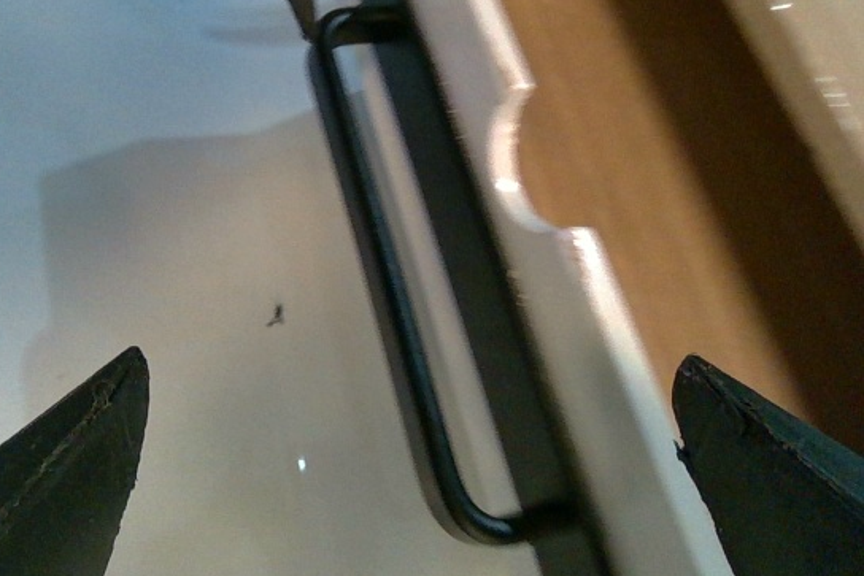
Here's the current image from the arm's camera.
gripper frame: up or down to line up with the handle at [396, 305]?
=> down
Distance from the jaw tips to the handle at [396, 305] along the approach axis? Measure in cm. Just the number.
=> 6.0
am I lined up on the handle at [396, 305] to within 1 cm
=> no
